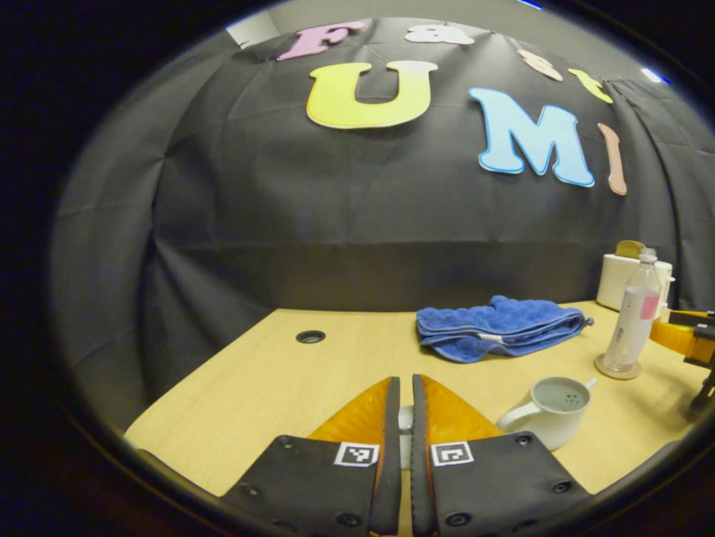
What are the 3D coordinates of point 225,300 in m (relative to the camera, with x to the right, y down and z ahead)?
(-0.373, 0.096, 0.588)

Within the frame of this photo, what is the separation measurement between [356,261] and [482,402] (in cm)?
39.9

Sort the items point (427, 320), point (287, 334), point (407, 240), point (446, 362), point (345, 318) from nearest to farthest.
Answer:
point (446, 362) < point (427, 320) < point (287, 334) < point (407, 240) < point (345, 318)

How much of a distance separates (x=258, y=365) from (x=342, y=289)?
0.287 m

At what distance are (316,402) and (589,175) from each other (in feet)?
2.767

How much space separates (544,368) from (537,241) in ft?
1.180

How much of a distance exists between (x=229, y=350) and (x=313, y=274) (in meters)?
0.274

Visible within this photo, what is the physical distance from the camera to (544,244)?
0.448 metres

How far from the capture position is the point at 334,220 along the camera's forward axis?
1.675 ft

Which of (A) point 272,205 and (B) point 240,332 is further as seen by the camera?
(B) point 240,332

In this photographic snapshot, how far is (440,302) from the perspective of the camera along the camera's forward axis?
525 mm

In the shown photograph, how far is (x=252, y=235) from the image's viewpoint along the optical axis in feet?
1.742

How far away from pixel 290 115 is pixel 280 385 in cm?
62.4

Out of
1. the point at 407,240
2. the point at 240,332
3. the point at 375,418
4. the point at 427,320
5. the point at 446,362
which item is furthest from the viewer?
the point at 240,332

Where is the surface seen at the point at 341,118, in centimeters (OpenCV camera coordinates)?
(-5.7, -38.9, 45.0)

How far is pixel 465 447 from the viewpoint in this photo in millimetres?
55

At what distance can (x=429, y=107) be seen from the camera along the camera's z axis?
44.1 centimetres

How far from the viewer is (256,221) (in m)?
0.520

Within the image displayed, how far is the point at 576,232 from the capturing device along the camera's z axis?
16.61 inches

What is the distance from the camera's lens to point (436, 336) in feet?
1.159

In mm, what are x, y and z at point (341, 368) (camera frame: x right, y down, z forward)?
(-30, 169, 329)

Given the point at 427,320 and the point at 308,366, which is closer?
the point at 308,366

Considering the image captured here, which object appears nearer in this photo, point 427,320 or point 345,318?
point 427,320
